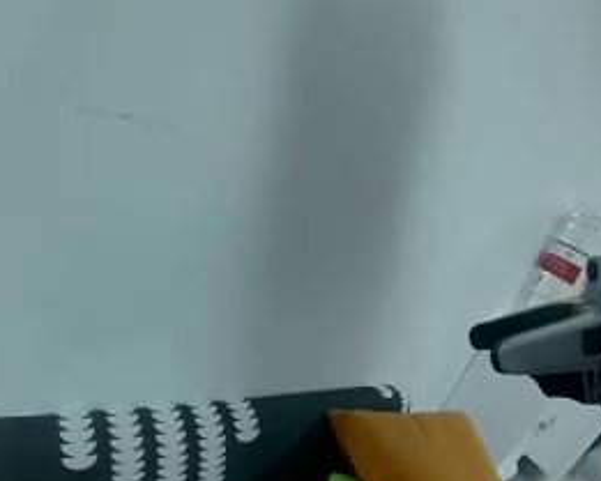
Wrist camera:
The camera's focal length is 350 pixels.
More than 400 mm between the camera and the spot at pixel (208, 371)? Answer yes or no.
Yes
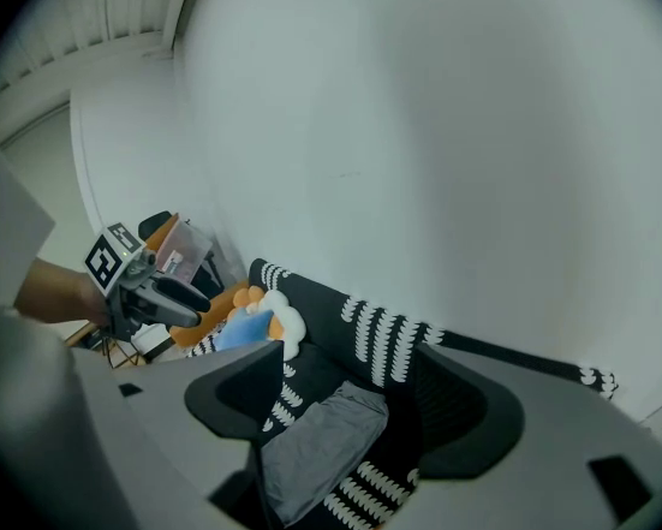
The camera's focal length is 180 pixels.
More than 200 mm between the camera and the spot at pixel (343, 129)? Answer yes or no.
Yes
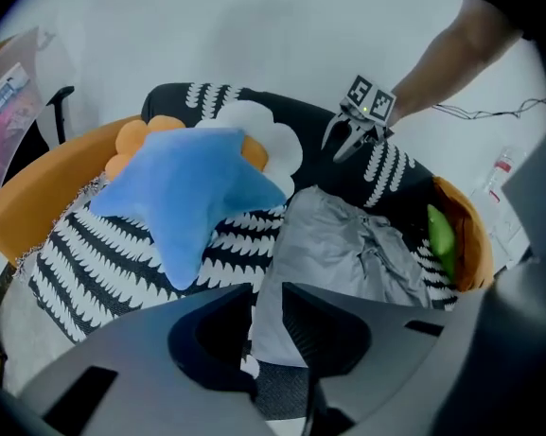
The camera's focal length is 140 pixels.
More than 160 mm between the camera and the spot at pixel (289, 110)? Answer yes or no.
Yes
